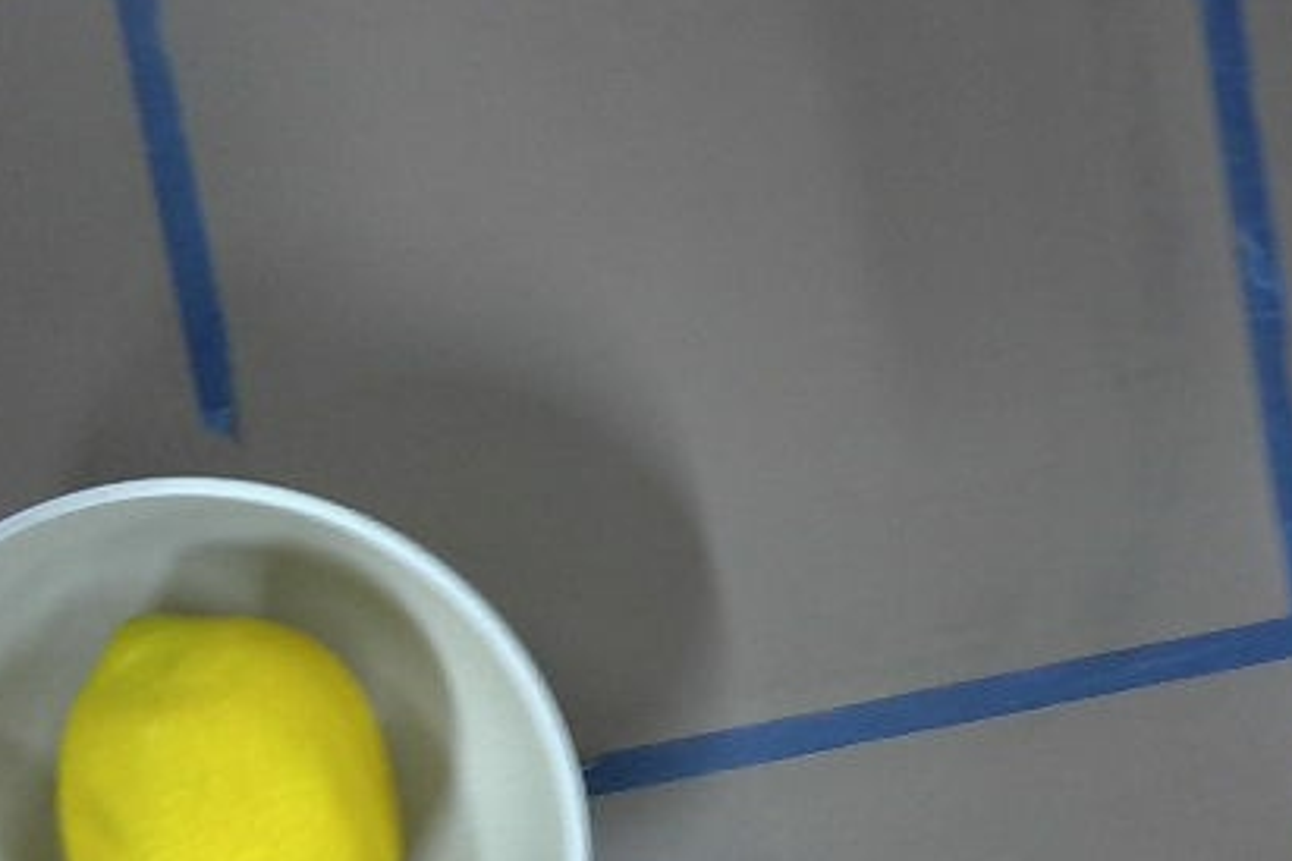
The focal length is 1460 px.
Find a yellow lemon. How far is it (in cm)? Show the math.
Location: (224, 796)
Edge pixels: (58, 820), (397, 820)
Apparent size = 397 - 58 = 339 px
Actual size ≈ 6.8 cm
Depth = focal length · actual size / apparent size = 1460 · 6.8 / 339 = 29.3 cm
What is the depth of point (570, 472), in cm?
34.4
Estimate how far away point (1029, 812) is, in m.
0.354
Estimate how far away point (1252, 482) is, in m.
0.347
